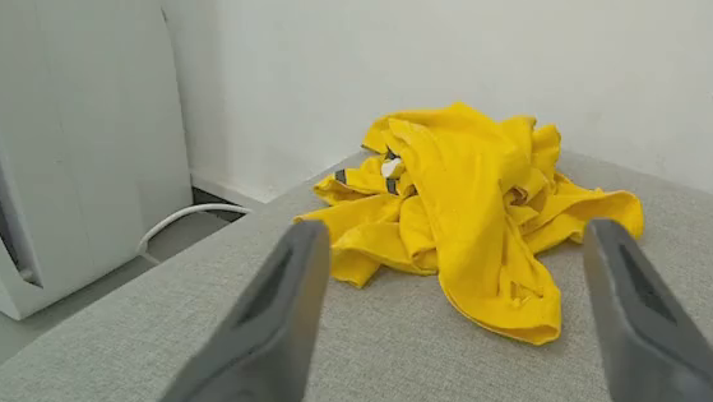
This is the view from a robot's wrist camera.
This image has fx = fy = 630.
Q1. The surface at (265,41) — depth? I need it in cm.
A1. 93.5 centimeters.

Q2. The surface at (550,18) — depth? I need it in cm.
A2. 64.9 centimeters.

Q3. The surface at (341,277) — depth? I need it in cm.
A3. 36.8 centimeters.

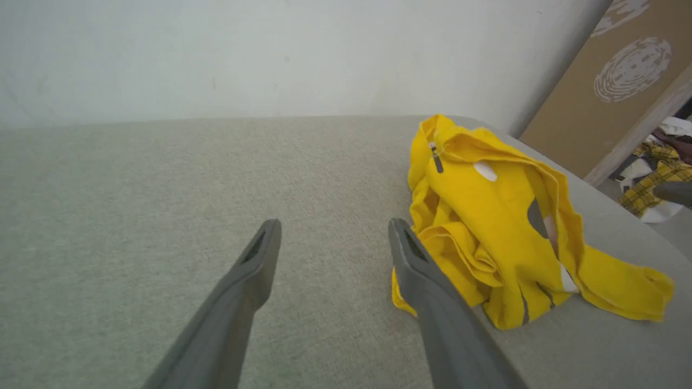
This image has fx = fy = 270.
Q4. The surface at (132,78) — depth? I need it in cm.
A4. 38.9 centimeters.

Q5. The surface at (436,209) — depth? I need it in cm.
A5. 20.5 centimeters.

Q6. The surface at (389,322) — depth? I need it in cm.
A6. 16.5 centimeters.

